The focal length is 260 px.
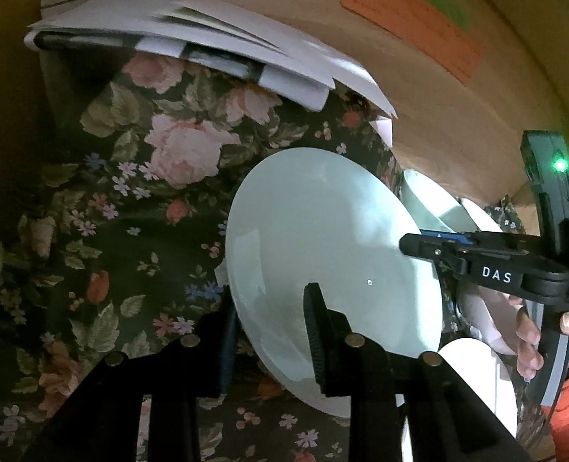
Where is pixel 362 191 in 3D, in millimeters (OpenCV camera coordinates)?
(61, -31, 196)

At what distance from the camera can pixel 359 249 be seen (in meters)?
0.183

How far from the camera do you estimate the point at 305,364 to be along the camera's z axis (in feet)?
0.340

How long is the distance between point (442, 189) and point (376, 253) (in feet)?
0.883

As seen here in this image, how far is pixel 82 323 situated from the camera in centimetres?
12.1

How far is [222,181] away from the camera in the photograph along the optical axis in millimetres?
187

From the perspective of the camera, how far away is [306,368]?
10.3 cm

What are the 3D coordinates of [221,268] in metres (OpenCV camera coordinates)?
(-0.046, 0.027, 0.181)

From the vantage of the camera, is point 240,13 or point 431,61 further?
point 431,61

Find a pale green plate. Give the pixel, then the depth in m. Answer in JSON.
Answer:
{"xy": [330, 249], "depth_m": 0.167}

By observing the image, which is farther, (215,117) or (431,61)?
(431,61)

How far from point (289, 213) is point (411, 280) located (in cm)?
12.1

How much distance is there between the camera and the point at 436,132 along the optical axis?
0.315m

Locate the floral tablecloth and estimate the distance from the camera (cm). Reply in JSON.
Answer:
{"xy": [116, 216], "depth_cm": 16.9}

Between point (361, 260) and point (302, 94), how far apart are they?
0.391ft

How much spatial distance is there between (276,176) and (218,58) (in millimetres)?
80

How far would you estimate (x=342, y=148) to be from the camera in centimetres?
20.2

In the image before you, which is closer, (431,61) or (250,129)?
(250,129)

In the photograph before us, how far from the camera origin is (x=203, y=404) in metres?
0.122
